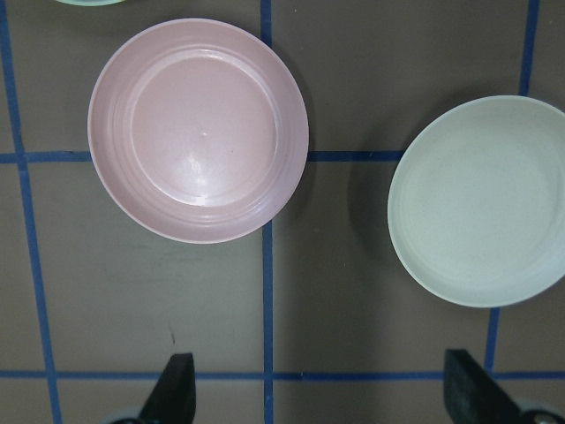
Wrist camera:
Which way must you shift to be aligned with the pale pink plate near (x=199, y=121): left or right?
left
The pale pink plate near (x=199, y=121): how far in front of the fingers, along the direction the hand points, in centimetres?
24.6 centimetres
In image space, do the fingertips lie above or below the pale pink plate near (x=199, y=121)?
below
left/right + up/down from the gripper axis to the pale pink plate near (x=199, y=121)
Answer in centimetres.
left 9.6 centimetres; up 11.9 centimetres
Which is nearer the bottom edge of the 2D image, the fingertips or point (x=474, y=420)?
point (x=474, y=420)
